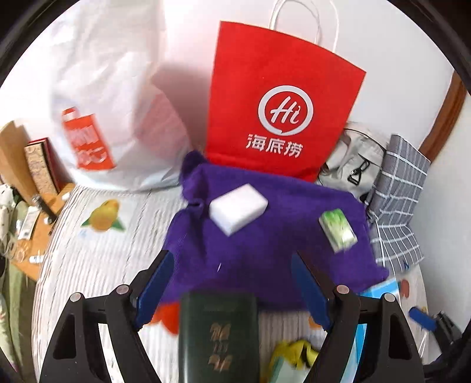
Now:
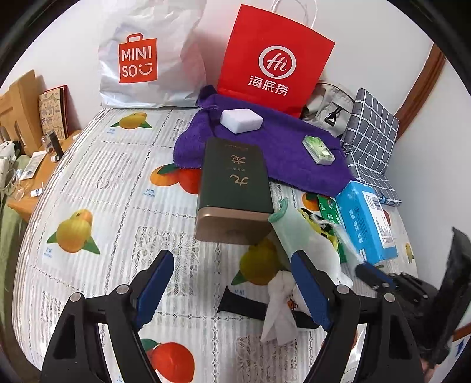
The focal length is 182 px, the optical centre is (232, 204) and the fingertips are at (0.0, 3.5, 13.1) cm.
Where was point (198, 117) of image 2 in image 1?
[176, 223]
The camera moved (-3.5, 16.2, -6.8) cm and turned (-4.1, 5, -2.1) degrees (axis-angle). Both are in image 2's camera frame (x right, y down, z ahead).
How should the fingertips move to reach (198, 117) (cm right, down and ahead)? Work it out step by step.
In image 1: (176, 223)
Lens distortion: too large to triangulate
Depth by eye ≈ 28.4 cm
Right of the camera ≈ -5.9 cm
Down from the camera ≈ -15.1 cm
Offset = (right, down, depth) - fingertips = (-5.9, -15.1, 28.4) - (0.0, 3.5, 13.1) = (-5.9, -18.6, 15.3) cm
Is that point where the fingertips would close? no
